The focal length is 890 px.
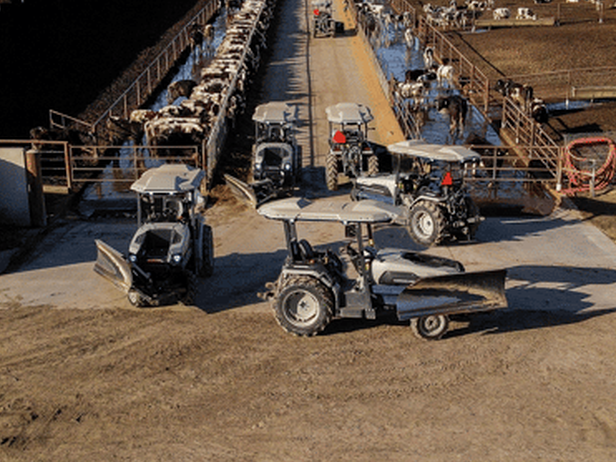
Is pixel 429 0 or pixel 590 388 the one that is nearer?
pixel 590 388

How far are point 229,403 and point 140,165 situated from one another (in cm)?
1448

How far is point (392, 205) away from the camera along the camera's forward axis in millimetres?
19274

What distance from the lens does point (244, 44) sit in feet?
133

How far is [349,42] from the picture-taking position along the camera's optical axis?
159 feet

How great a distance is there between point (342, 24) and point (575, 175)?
3263cm

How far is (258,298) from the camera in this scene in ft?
50.7

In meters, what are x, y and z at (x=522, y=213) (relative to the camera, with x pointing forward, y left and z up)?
(20.39, -4.91, 0.40)

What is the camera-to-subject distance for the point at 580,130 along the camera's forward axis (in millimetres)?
28131

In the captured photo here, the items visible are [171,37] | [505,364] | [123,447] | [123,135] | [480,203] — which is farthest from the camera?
[171,37]

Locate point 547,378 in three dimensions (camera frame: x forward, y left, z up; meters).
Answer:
(12.39, -3.36, -2.06)

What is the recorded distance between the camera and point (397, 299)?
44.1 feet

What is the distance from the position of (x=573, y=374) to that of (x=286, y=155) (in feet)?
36.4

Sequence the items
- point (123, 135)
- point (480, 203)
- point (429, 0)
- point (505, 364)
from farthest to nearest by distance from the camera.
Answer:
point (429, 0)
point (123, 135)
point (480, 203)
point (505, 364)

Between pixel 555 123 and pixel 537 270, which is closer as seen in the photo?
pixel 537 270

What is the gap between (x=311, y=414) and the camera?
11372mm

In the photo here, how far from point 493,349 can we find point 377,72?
2658 centimetres

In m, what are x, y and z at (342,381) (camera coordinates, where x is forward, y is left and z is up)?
(12.28, -0.49, -2.09)

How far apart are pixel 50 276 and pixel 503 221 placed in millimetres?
9799

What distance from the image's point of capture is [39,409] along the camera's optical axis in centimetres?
1151

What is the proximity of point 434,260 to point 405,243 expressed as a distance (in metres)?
3.90

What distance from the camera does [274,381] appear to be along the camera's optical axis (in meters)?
12.3

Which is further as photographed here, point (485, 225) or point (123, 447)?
point (485, 225)
